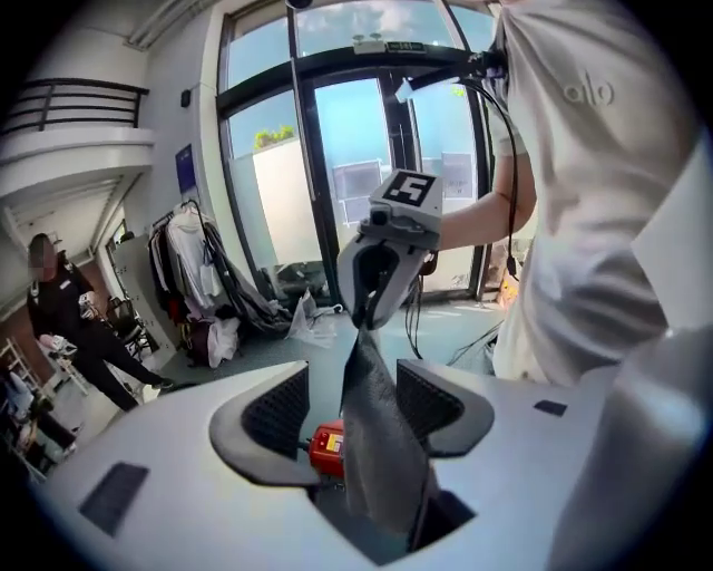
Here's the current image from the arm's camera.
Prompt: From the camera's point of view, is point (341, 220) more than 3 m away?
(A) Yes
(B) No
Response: B

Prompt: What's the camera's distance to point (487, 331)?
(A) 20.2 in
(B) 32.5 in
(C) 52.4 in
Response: C

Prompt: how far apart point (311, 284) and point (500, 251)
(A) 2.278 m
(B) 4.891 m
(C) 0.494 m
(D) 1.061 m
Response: A

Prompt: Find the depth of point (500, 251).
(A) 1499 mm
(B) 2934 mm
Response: A

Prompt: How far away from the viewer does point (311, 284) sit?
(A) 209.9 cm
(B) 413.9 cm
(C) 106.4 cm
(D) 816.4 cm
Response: A

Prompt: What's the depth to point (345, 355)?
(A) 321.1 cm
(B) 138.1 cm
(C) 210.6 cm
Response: B

